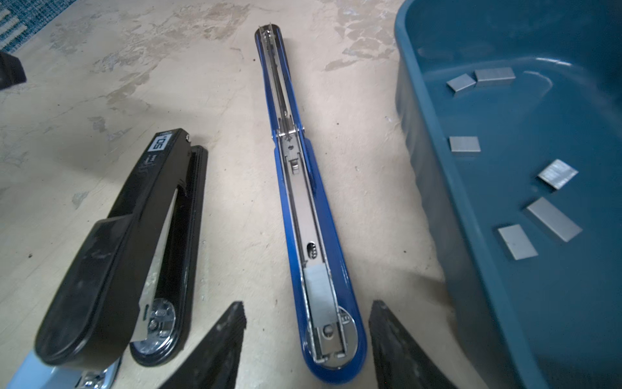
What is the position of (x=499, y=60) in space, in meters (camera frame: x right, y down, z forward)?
(0.160, -0.103, 0.183)

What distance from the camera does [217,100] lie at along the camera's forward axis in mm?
234

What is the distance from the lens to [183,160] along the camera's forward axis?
0.175m

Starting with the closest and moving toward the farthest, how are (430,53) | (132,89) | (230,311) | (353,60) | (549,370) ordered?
(230,311) < (549,370) < (430,53) < (353,60) < (132,89)

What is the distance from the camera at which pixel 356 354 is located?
0.117 metres

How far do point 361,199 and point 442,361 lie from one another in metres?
0.096

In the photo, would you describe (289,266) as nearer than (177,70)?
Yes

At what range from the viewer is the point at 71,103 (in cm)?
27.9

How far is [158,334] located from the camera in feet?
0.443

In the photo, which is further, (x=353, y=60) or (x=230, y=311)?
(x=353, y=60)

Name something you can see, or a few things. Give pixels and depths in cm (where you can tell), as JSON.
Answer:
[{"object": "open blue stapler", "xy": [303, 202], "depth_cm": 13.7}, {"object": "black stapler", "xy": [118, 236], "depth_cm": 11.5}, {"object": "tray", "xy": [438, 236]}]

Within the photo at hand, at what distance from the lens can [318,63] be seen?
0.232 metres

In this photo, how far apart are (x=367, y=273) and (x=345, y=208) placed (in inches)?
1.70

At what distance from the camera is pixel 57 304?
0.321ft

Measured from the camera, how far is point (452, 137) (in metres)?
0.160

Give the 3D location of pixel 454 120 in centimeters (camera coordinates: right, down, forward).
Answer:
(11.4, -5.1, 16.9)

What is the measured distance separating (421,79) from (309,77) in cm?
13.9

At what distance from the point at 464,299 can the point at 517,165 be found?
10.7 centimetres
